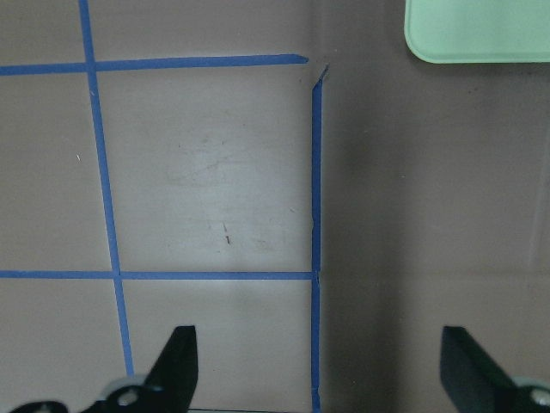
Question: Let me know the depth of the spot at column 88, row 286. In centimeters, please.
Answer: Roughly 49.6 centimeters from the viewpoint.

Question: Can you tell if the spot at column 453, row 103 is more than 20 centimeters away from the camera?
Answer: Yes

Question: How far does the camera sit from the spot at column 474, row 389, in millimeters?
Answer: Its depth is about 111 millimeters.

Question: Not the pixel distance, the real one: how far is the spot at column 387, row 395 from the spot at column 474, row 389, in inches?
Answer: About 17.6 inches, straight-line.

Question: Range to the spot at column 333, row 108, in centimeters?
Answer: About 42.3 centimeters from the camera.

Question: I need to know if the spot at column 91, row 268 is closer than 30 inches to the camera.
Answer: Yes

